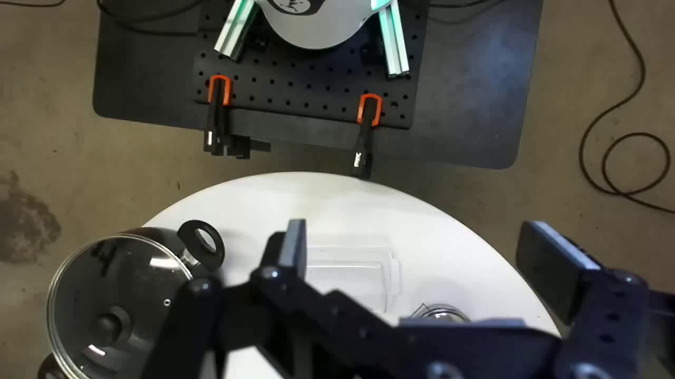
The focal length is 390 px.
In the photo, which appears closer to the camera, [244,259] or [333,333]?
[333,333]

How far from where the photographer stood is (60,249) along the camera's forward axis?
178.9 centimetres

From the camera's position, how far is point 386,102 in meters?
0.500

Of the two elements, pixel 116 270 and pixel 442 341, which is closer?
pixel 442 341

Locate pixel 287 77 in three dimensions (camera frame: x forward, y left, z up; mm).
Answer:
(517, 68, 152)

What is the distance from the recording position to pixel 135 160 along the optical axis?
1690 mm

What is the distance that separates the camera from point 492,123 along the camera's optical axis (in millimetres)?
485

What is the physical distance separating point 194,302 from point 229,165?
1.585 m

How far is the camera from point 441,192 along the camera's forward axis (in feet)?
4.768

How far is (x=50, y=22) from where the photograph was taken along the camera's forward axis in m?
1.698

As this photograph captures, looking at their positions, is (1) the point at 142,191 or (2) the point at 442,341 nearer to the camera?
(2) the point at 442,341

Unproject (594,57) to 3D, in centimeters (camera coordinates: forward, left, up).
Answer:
(134.5, -88.8, 46.4)

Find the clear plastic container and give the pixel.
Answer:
[346, 271]

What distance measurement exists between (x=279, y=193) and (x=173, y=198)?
1204mm

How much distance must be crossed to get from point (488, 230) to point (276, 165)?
85.6 centimetres

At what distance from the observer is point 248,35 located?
1.679ft

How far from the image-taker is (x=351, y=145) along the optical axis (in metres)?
0.527

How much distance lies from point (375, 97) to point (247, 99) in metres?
0.175
